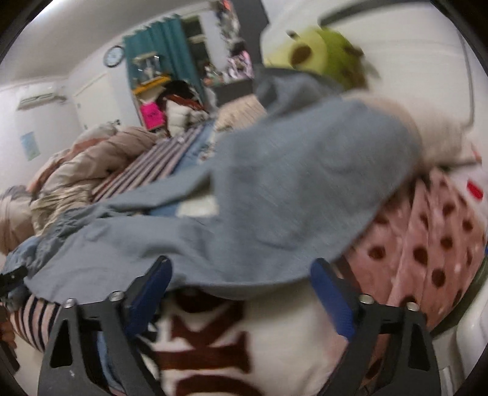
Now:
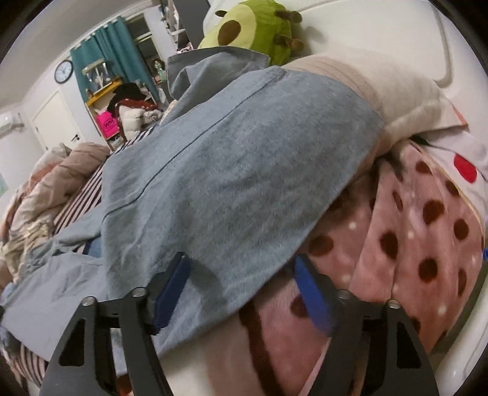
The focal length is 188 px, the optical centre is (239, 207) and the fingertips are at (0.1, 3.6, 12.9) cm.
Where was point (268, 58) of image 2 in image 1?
[342, 88]
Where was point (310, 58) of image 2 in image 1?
[377, 97]
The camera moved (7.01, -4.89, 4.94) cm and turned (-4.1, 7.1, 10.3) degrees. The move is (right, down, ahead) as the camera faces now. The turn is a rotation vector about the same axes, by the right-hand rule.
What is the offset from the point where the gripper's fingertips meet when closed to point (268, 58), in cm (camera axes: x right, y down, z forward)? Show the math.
Same point in image 1: (342, 88)
Lens distortion: too large to triangulate
Depth: about 20.4 cm
Right of the camera: about 4.2 cm
Down from the camera: about -21.2 cm
From the fingertips = (right, down, depth) - fingertips = (4.2, -21.2, 20.4) - (0.1, 3.6, 12.9) = (4.1, -24.8, 7.5) cm
Between the fingers? no
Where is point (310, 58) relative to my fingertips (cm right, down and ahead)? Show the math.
Same point in image 1: (377, 97)
Lens distortion: too large to triangulate
Depth: about 14.4 cm
Right of the camera: about 7.6 cm
Down from the camera: about -15.9 cm
From the fingertips = (right, down, depth) - fingertips = (7.6, -15.9, 14.4) - (0.1, 3.6, 12.9) = (7.5, -19.5, 1.5) cm
Between the fingers? no
